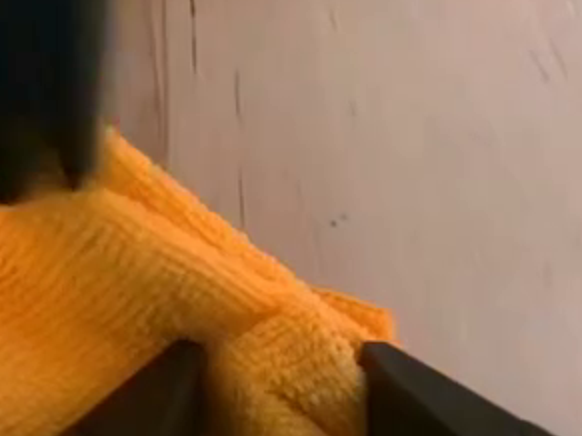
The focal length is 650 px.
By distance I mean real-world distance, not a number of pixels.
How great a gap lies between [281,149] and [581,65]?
0.248 feet

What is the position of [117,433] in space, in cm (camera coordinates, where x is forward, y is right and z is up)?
(6.9, -1.9, -2.4)

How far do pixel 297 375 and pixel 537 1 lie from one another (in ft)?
0.392

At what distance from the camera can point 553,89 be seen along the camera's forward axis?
157 mm

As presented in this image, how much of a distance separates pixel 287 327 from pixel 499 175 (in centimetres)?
6.7

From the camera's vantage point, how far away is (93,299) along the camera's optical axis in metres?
0.104

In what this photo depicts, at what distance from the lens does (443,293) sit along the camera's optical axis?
0.429ft

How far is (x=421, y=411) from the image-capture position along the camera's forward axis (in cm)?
8.6

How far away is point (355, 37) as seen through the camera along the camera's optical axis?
0.156m

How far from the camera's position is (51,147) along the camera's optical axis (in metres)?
0.075

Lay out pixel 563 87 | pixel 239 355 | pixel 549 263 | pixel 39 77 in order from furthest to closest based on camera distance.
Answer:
pixel 563 87 → pixel 549 263 → pixel 239 355 → pixel 39 77

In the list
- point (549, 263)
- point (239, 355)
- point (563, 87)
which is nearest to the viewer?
point (239, 355)

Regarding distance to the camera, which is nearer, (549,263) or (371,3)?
(549,263)

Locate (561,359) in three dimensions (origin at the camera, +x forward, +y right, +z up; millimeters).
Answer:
(128, 51, -27)

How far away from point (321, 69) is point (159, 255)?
6.8 centimetres

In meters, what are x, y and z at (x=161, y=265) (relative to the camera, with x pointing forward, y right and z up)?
(0.103, -0.021, -0.008)

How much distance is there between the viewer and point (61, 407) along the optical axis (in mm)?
100

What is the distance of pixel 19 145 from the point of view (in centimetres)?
7.3

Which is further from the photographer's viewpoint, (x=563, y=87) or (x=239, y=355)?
(x=563, y=87)

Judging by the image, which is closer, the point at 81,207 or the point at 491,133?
the point at 81,207

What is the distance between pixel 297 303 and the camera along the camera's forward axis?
10.5 cm

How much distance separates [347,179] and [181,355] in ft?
0.192

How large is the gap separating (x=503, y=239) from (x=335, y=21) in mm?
64
